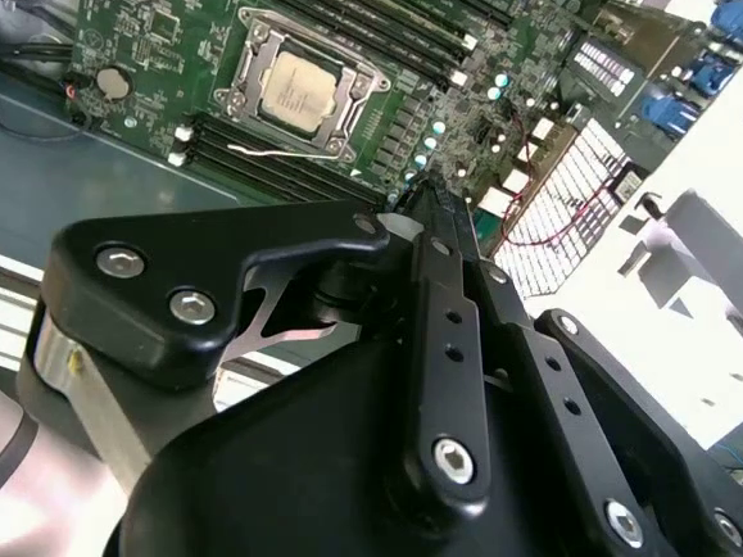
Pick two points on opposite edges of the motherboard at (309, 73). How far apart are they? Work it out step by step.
True size ≈ 31.8 cm
Endpoints: (72, 73), (557, 73)
Apparent size = 557 - 72 = 485 px
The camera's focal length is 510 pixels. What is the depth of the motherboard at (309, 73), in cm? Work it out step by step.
Depth = focal length * true size / apparent size = 510 * 31.8 / 485 = 33.4 cm
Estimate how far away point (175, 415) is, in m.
0.070
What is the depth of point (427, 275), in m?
0.108
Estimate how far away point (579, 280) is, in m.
0.224
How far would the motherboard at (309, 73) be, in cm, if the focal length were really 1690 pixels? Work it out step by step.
Depth = focal length * true size / apparent size = 1690 * 31.8 / 485 = 110.8 cm
